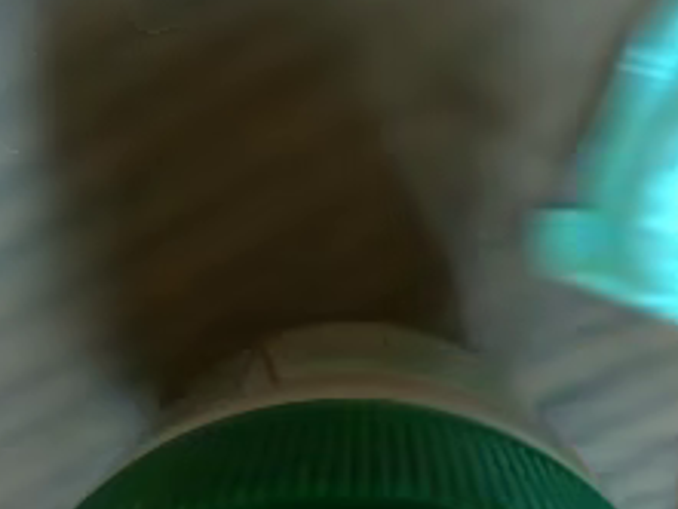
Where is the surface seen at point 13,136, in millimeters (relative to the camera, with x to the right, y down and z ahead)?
(-48, -17, 150)

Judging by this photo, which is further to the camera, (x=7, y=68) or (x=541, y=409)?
(x=541, y=409)

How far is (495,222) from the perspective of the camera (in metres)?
0.159

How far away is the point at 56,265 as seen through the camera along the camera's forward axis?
0.513ft

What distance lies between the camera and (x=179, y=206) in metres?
0.155

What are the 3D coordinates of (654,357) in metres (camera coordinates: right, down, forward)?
(0.055, 0.018, 0.169)

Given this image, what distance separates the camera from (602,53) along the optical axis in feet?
0.501

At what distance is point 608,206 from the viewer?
0.150 metres

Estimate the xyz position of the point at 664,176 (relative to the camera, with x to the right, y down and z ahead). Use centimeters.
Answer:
(4.6, -1.1, 13.9)

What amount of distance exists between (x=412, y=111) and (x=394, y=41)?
1.1cm

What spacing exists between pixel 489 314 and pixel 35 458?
0.079m

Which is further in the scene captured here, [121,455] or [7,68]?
[121,455]

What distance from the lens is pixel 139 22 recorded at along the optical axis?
0.480ft

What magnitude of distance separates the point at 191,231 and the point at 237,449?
3.30 inches

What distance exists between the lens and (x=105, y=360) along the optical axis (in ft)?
0.531

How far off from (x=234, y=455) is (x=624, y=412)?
11.4 centimetres

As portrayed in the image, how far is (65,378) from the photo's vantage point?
6.39 inches

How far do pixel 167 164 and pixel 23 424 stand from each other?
50 millimetres

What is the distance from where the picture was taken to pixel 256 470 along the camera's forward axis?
7.1 cm

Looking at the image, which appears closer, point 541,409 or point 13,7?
point 13,7

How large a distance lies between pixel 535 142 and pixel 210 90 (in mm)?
51
